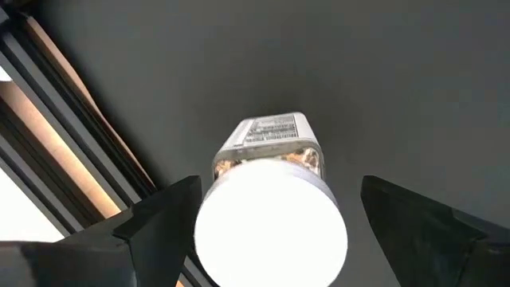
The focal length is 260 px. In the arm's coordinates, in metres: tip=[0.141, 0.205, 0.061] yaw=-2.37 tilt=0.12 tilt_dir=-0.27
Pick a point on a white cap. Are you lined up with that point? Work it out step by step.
White cap: pixel (271, 236)
Spot straight below the gripper: (281, 191)
Gap right in the picture ≈ -0.004 m
Gap up in the picture ≈ 0.002 m
Picture right, in the arm's axes = (cos(yaw), sin(yaw)) = (cos(-2.37), sin(-2.37)) = (-0.717, -0.697)
Picture up, in the arm's axes = (-sin(yaw), cos(yaw)) = (0.697, -0.717)
Move = gap right * picture right + gap up * picture up = -0.004 * (-0.717, -0.697) + 0.002 * (0.697, -0.717) = (0.004, 0.001) m
Target = tip + move = (0.141, 0.205) + (0.004, 0.001) = (0.145, 0.206) m
Length of the move = sqrt(0.004^2 + 0.001^2) = 0.004 m
Lined up (within 0.02 m)? 0.004 < 0.02, so yes
